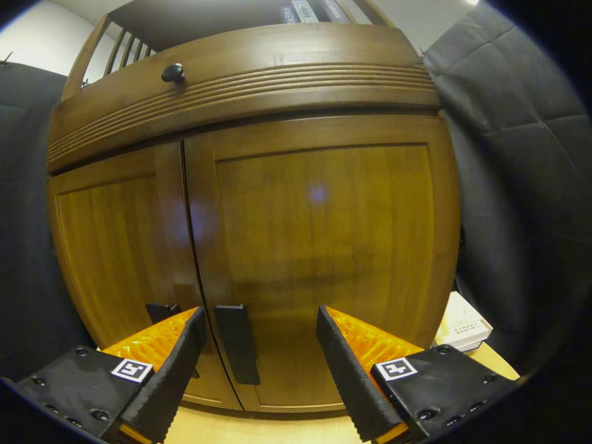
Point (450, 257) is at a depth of 21.5 cm.
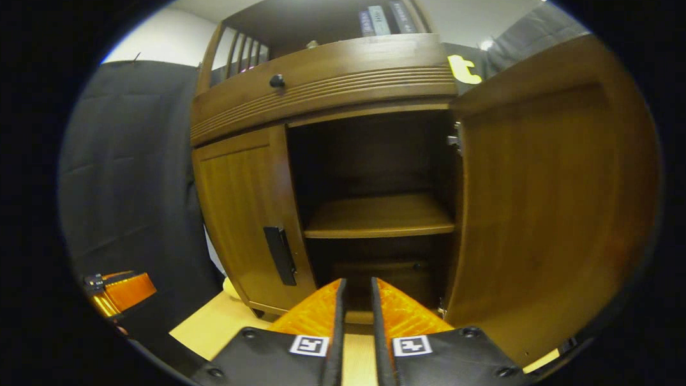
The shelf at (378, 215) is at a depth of 41.1 cm.
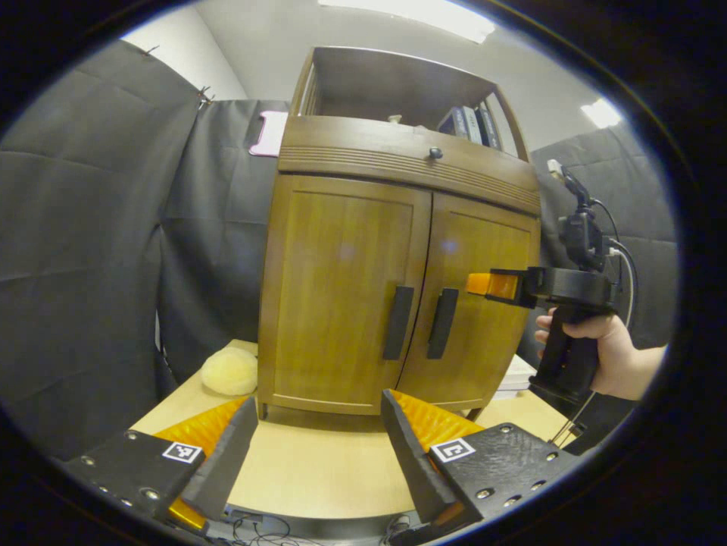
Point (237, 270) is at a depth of 94.2 cm.
